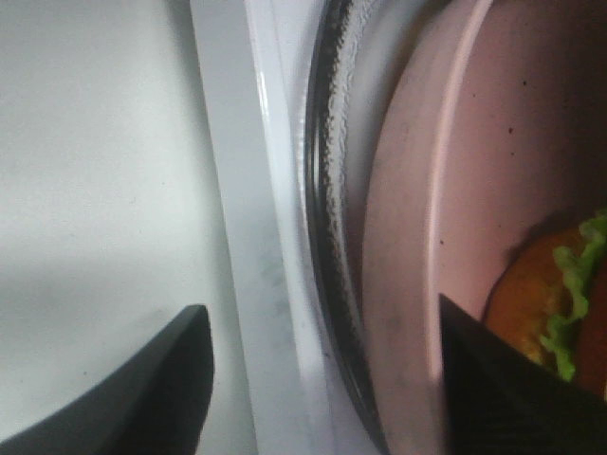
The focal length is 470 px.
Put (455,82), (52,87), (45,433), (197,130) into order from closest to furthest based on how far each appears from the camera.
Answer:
(45,433), (455,82), (52,87), (197,130)

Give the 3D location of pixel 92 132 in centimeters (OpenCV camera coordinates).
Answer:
(-5.9, -2.2, 13.2)

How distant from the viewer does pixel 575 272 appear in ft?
0.48

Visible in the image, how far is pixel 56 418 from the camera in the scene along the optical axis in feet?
0.24

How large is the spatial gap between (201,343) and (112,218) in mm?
49

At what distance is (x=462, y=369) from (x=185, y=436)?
0.06m

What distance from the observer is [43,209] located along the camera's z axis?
0.12m

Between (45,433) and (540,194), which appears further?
(540,194)

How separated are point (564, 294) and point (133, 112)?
139 mm

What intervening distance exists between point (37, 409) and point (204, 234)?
2.48 inches

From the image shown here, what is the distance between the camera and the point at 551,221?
189 millimetres

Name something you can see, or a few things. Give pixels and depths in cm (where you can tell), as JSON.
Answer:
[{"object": "burger", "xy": [560, 303], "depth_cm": 14.4}, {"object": "pink plate", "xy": [417, 246]}, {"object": "glass turntable", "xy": [327, 190]}]

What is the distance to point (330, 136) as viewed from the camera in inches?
4.85

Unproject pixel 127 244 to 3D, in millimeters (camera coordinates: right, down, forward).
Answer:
(-51, 9, 136)

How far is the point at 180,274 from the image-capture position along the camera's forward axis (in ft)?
0.47

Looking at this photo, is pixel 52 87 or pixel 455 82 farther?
pixel 52 87

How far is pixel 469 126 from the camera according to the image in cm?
16.8

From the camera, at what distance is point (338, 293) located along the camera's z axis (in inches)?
4.93
